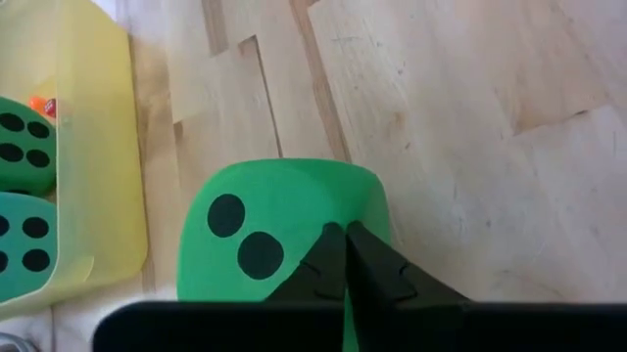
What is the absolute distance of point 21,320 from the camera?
26.5 centimetres

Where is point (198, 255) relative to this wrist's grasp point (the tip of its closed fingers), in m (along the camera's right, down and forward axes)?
(-0.055, 0.010, 0.011)

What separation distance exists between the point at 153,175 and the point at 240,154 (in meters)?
0.080

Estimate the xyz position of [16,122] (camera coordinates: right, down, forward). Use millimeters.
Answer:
(-254, -48, 265)

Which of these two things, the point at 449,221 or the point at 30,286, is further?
the point at 30,286

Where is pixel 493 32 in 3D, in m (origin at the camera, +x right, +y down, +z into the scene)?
(0.101, -0.084, 0.179)

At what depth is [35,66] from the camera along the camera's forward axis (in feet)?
1.071

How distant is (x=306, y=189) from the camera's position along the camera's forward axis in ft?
0.359

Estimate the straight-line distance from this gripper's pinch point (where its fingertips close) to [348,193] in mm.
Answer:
14

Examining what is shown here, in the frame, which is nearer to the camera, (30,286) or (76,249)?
(76,249)

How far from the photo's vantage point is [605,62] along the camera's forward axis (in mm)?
156

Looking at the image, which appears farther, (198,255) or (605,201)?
(605,201)

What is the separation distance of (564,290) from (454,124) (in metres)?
0.095

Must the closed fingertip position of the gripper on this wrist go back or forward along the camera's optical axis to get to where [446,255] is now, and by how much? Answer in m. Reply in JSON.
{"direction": "forward", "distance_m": 0.053}

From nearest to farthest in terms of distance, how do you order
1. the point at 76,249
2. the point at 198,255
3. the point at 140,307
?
the point at 140,307
the point at 198,255
the point at 76,249

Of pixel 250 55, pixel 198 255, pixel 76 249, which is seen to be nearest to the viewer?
pixel 198 255

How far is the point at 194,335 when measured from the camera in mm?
35

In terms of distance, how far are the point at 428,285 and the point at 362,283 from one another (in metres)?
0.018

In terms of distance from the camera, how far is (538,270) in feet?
0.482

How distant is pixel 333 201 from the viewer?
106 mm

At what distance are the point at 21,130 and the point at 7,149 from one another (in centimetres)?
2.2

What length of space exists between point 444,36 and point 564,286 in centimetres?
14.7

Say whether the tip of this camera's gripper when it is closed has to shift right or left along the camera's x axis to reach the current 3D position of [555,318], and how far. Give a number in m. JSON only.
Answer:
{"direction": "right", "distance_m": 0.017}

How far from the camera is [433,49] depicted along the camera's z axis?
19.0 centimetres

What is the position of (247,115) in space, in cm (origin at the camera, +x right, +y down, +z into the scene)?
(-5.0, -4.6, 22.8)

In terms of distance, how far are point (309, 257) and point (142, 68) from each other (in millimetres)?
282

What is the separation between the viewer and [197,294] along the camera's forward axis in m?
0.117
